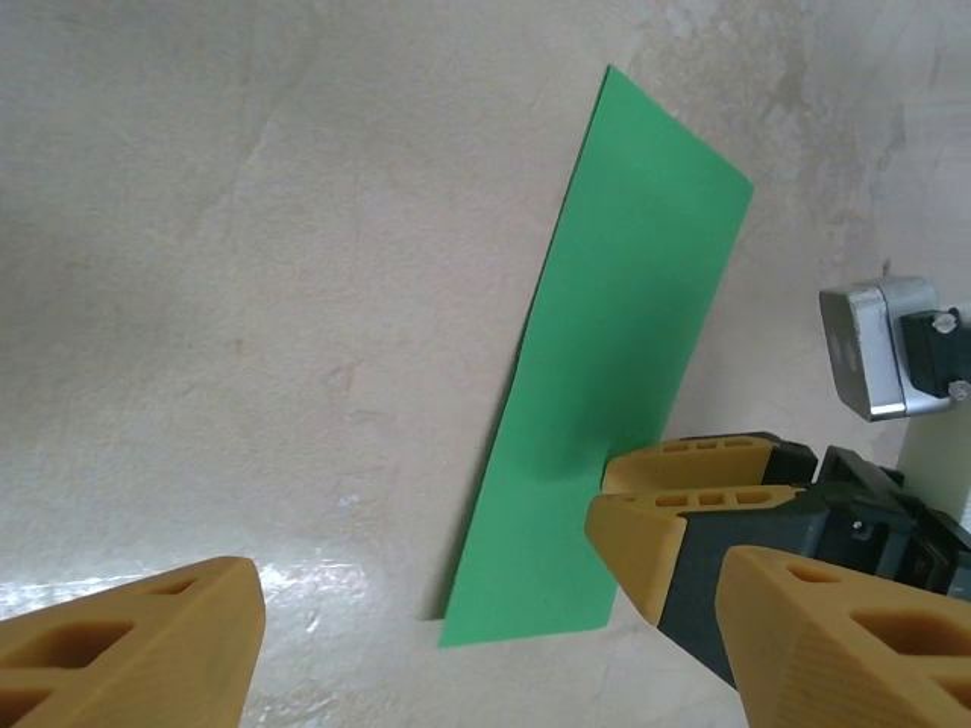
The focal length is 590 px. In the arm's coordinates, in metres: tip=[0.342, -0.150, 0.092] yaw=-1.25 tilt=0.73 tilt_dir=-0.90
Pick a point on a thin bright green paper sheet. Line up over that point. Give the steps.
Thin bright green paper sheet: at (653, 213)
Going straight down, the gripper lands at: (292, 443)
Offset right in the image: about 0.143 m
Offset up in the image: about 0.059 m
Image right, in the arm's axes = (cos(yaw), sin(yaw)) = (cos(-1.25), sin(-1.25)) = (0.315, -0.949)
Image up, in the arm's axes = (-sin(yaw), cos(yaw)) = (0.949, 0.315)
Move = offset right * image right + offset up * image up = 0.143 * (0.315, -0.949) + 0.059 * (0.949, 0.315) = (0.101, -0.117) m
Goal = tip + move = (0.342, -0.150) + (0.101, -0.117) = (0.443, -0.267) m
Distance to move = sqrt(0.101^2 + (-0.117)^2) = 0.155 m
Already lined up (within 0.02 m)? 0.155 >= 0.02, so no
